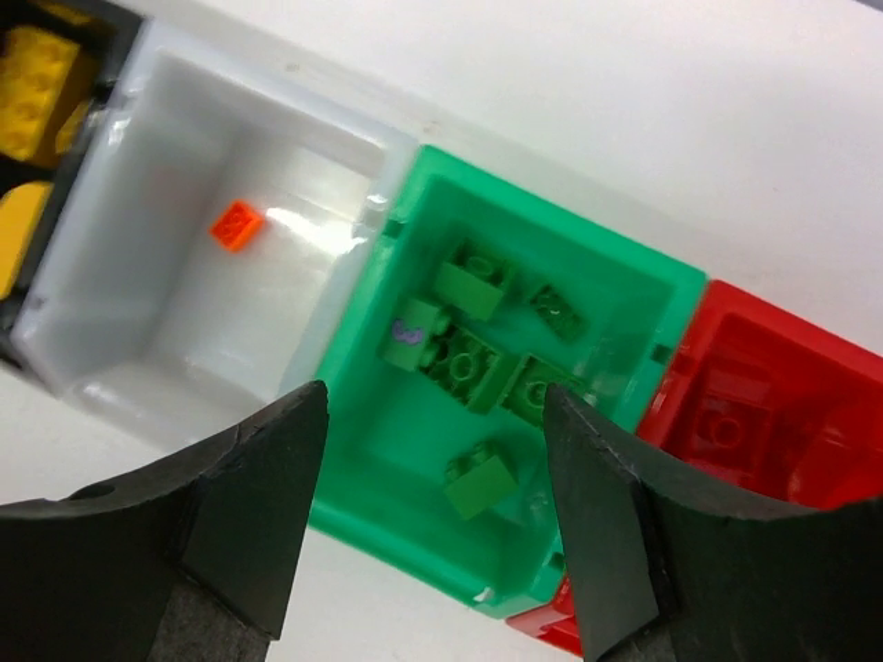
**Advance the TCP 20 centimetres along its approach direction: would it remain short of the white bin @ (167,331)?**
nope

**How much do the fingers need to go left or right to get in line with the small orange brick in centimetres? Reply in plain English.**
With respect to the gripper tips, the lateral displacement of the small orange brick is 10.8 centimetres left.

**so is the white bin left of the tool tip or what**
yep

**Find the distance between the small orange brick and the camera. Use centimetres. Reply in plain English.**
The distance from the camera to the small orange brick is 28.2 centimetres.

